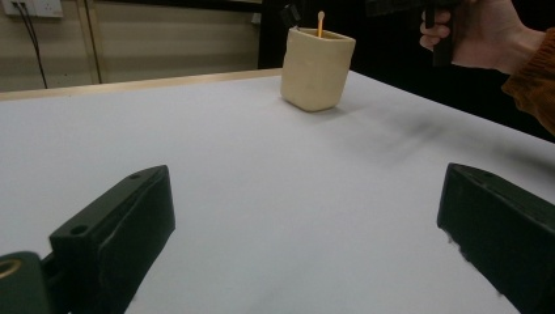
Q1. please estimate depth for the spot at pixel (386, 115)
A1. It's about 47.9 centimeters away.

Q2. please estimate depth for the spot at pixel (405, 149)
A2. It's about 37.9 centimeters away.

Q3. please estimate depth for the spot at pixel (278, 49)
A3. It's about 137.0 centimeters away.

